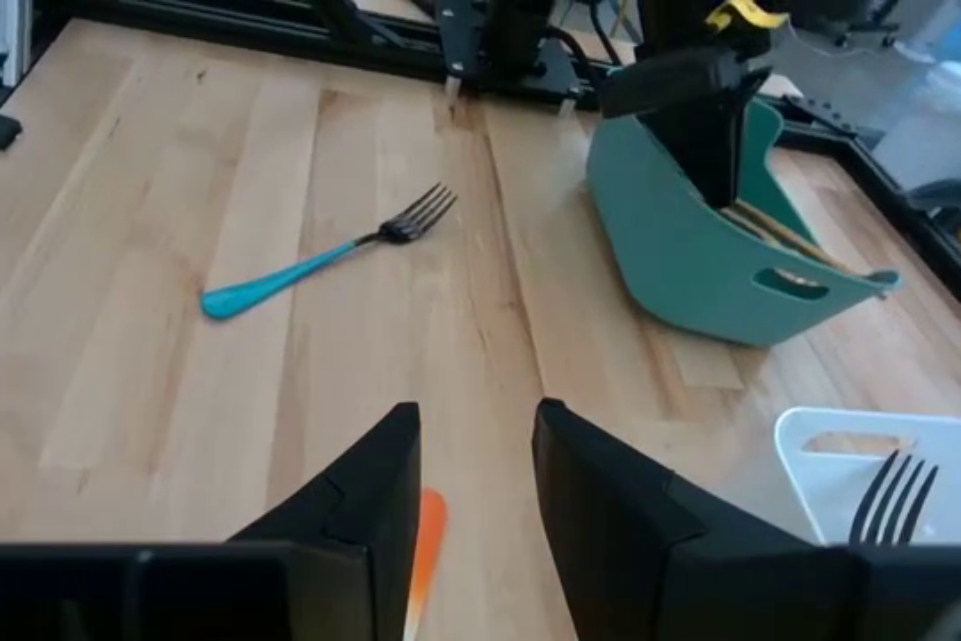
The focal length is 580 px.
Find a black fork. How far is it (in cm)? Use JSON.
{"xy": [897, 524], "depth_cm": 26.5}
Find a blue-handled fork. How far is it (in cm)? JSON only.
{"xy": [228, 301], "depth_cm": 30.3}
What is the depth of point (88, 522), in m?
0.224
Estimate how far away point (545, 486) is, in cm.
9.7
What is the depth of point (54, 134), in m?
0.362
